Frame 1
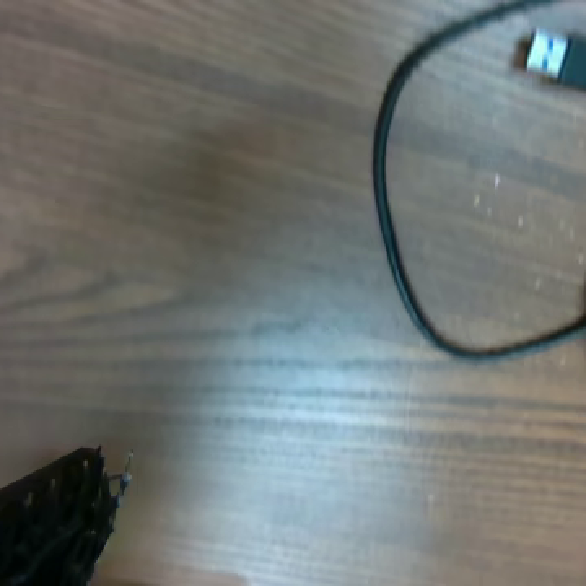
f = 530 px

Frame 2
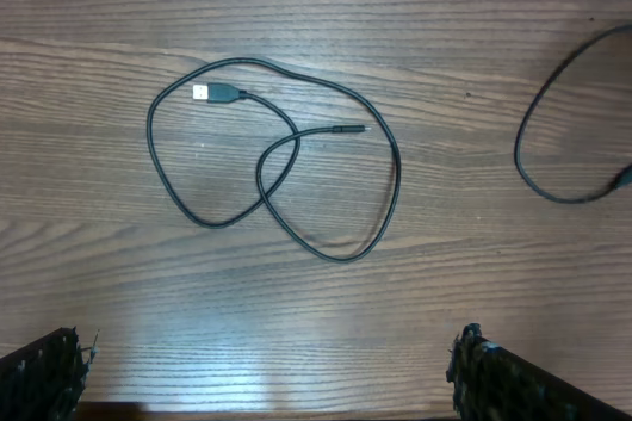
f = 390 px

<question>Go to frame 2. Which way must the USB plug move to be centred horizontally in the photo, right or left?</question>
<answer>right</answer>
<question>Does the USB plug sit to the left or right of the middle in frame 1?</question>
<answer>right</answer>
